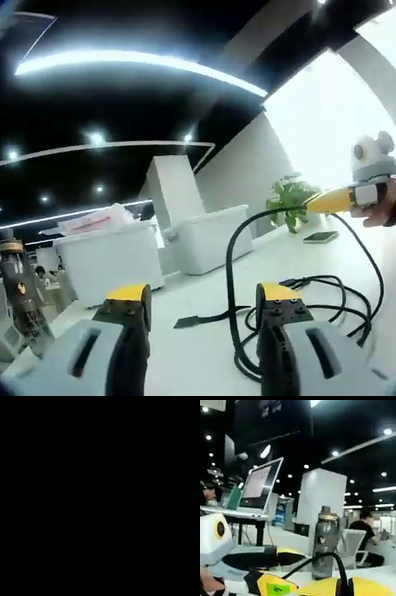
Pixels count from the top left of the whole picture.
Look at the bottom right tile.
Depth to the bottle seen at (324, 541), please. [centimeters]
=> 55.9 cm.
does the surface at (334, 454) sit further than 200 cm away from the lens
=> Yes.
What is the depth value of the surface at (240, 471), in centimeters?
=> 180.8 cm.
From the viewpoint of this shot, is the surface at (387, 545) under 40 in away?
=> No.
